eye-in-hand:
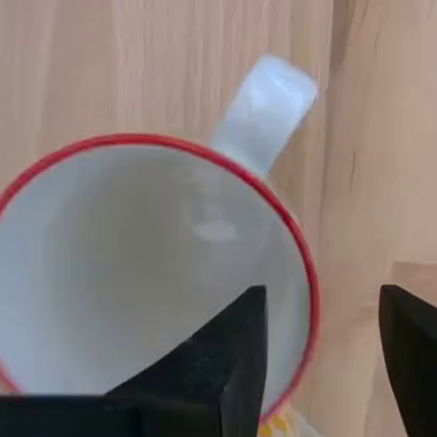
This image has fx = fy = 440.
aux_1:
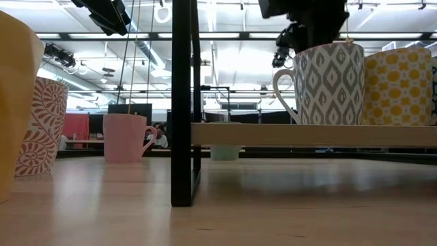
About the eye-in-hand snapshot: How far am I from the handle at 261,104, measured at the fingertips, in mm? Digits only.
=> 51
